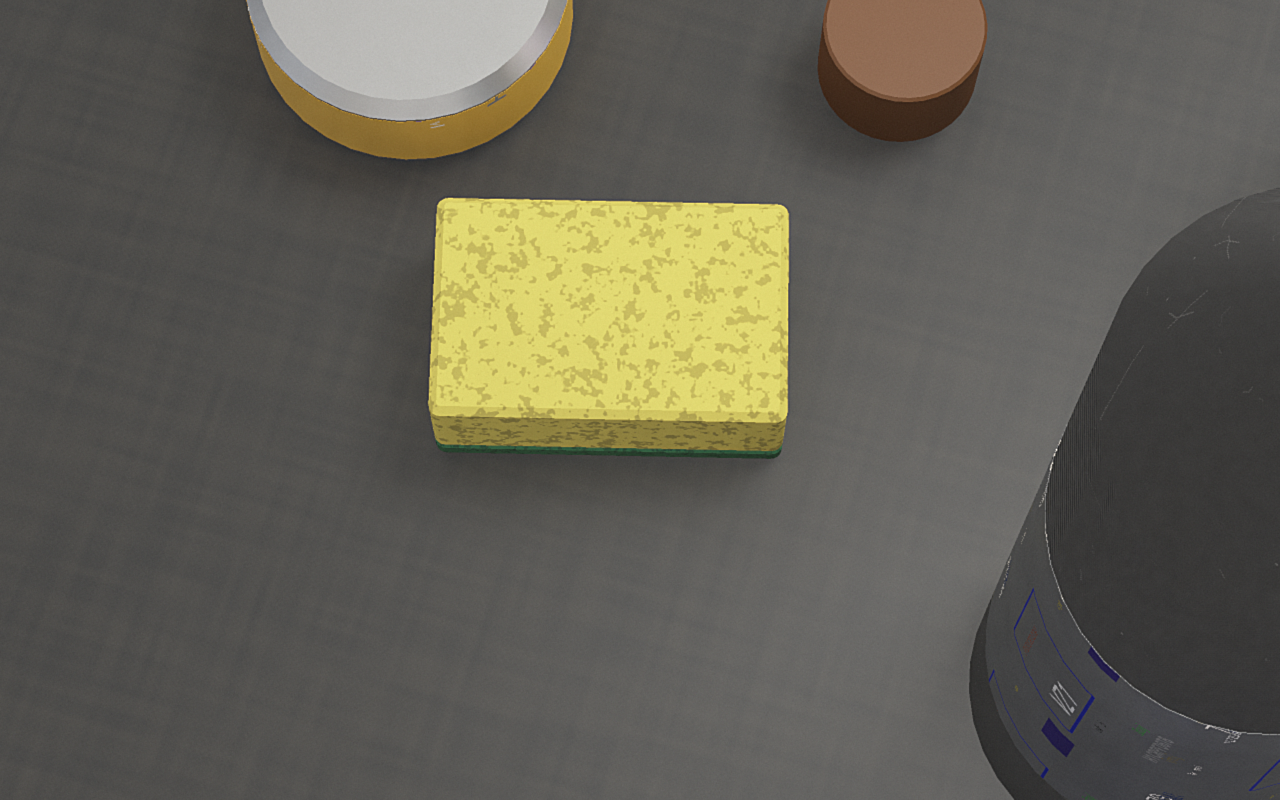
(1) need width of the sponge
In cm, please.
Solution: 8.9 centimetres.
